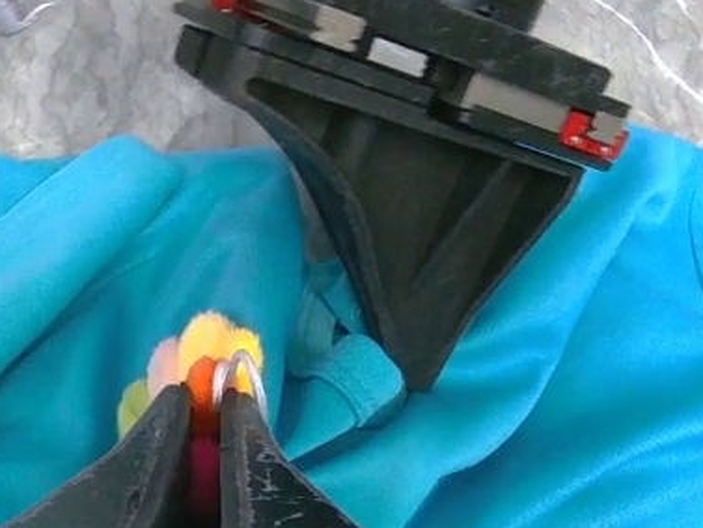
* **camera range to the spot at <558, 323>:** 25.4 centimeters.
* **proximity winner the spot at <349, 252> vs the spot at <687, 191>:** The spot at <349, 252>.
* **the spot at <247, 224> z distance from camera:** 23.6 centimeters.
